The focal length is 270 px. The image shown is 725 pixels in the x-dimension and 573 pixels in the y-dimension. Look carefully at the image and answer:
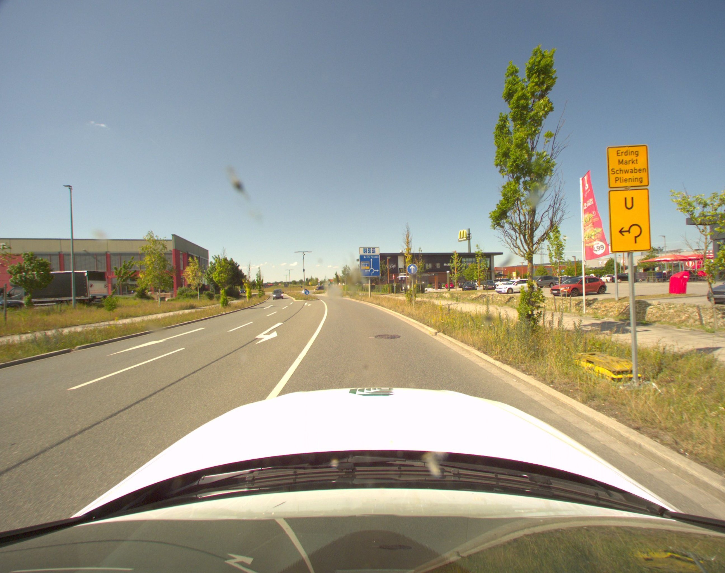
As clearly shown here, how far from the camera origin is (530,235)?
6185 millimetres

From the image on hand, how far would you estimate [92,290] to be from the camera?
25.2 meters

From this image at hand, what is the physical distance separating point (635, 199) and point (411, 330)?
638 cm

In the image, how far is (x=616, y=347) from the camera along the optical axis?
5233 mm

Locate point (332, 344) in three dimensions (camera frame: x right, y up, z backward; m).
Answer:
(-0.94, -1.57, -7.28)

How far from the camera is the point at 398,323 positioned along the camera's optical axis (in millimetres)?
11016

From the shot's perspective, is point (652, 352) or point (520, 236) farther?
point (520, 236)

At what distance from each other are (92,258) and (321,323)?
62.6 meters

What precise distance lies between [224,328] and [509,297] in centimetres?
2429

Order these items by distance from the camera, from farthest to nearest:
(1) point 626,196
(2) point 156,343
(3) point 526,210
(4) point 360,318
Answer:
1. (4) point 360,318
2. (2) point 156,343
3. (3) point 526,210
4. (1) point 626,196

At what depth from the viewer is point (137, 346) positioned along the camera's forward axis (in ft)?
27.5

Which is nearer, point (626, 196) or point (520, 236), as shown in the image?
point (626, 196)

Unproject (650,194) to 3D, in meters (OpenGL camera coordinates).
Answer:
(4.01, 1.26, -3.85)

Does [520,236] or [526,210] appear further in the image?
[520,236]

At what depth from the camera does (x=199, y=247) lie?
209 ft

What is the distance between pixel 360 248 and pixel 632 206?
29.1 metres

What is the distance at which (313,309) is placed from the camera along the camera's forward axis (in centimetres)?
1949

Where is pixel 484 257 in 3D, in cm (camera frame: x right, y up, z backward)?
(1032, 235, -2387)

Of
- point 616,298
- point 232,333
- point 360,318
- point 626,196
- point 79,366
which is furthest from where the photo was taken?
point 616,298

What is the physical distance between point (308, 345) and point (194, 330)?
7211 millimetres

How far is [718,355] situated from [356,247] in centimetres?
2928

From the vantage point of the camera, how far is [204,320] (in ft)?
53.9

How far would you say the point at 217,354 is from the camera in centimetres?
645
